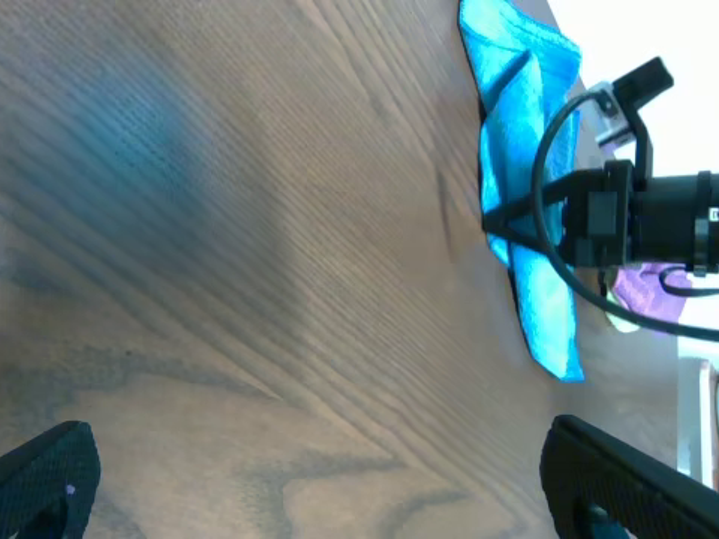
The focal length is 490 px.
the blue cloth at (525, 59) distance along gripper axis:
34.1 centimetres
left or right from the fingertips to the blue cloth at (525, 59):
right
vertical error from the gripper axis to the blue cloth at (525, 59), wrist view:
up 5.5 centimetres
